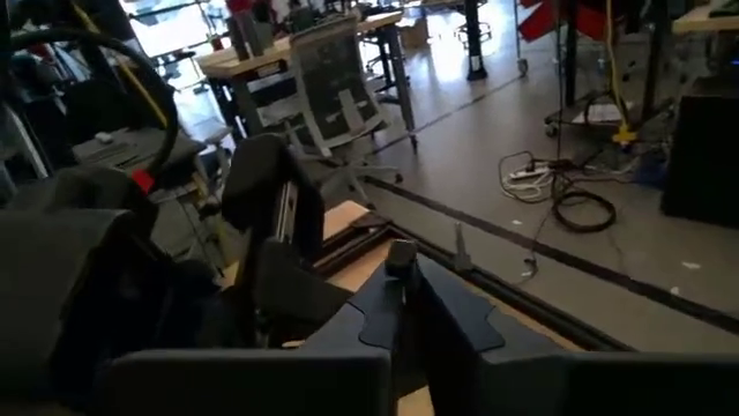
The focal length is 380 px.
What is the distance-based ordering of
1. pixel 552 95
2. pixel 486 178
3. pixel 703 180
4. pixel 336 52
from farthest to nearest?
pixel 552 95, pixel 486 178, pixel 336 52, pixel 703 180

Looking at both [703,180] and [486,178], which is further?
[486,178]

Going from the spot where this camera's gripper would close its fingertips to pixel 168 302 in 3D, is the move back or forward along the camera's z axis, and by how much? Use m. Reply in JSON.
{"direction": "forward", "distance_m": 0.026}

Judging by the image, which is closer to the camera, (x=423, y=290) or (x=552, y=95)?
(x=423, y=290)

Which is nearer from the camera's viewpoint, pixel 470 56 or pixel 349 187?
pixel 349 187

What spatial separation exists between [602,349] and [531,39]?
3689 mm

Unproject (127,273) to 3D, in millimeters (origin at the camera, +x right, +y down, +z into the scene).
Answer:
(-75, 19, 114)

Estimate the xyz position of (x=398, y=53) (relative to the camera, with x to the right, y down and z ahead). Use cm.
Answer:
(17.1, -102.7, 246.2)

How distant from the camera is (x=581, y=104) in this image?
8.156 feet

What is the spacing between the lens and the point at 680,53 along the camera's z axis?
2.397m

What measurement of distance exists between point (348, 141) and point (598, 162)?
4.968 feet

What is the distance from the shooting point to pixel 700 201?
5.402 feet

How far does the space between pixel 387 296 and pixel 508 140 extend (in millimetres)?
2908

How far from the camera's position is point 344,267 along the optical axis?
0.638 m

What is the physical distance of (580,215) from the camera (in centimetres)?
190.6

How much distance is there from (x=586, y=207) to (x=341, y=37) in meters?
1.564

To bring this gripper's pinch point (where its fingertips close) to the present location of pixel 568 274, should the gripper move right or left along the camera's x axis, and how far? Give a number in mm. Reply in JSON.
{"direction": "right", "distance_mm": 834}

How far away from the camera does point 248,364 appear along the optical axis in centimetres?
3.5

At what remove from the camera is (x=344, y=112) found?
2.034 metres

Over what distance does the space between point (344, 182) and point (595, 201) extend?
1.569 meters

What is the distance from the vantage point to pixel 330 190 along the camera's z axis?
268.7 centimetres

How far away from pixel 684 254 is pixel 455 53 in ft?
12.903

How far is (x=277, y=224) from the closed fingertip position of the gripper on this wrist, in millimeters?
80

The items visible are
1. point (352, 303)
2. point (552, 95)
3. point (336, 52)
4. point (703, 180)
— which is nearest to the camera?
point (352, 303)

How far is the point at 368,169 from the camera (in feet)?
8.973

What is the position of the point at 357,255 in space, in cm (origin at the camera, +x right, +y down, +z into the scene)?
(-2.7, 7.9, 65.0)

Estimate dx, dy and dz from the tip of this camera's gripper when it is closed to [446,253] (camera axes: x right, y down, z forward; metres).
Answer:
(0.105, 0.050, 0.483)
